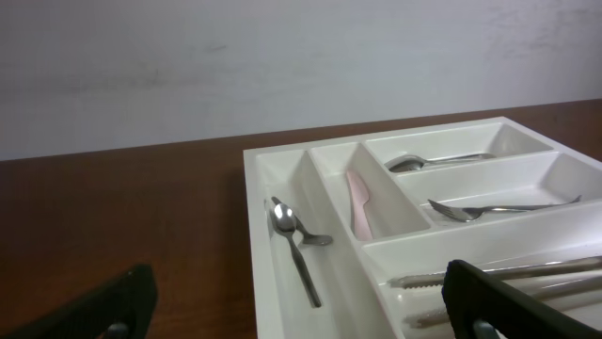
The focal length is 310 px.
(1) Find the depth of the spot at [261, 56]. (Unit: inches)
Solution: About 21.9 inches from the camera.
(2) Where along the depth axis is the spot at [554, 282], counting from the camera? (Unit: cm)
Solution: Its depth is about 28.4 centimetres.
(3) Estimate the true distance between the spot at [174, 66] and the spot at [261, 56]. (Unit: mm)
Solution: About 156 millimetres.
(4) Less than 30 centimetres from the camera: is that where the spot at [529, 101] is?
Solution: no
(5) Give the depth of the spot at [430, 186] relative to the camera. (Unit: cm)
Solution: The camera is 38.6 centimetres from the spot at [430, 186].
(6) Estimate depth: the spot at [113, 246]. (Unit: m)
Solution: The depth is 0.357 metres.
